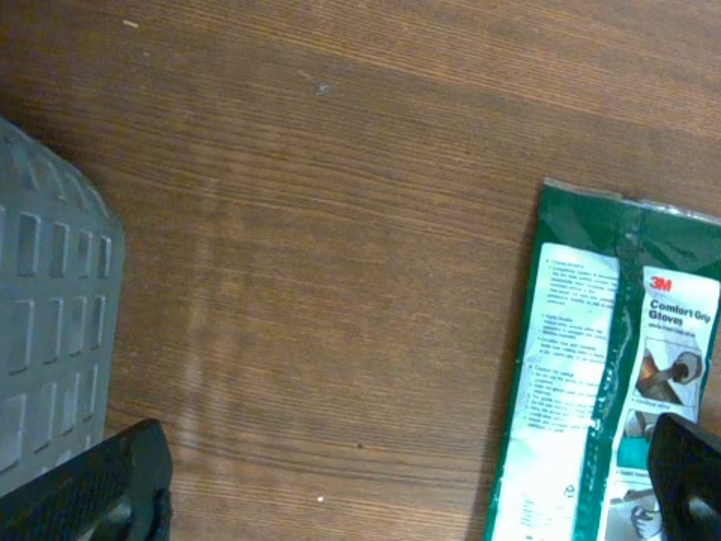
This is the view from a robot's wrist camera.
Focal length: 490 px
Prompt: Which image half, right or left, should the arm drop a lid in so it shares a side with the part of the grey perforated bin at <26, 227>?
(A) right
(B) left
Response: (B) left

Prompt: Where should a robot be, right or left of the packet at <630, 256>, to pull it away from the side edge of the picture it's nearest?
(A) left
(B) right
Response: (A) left

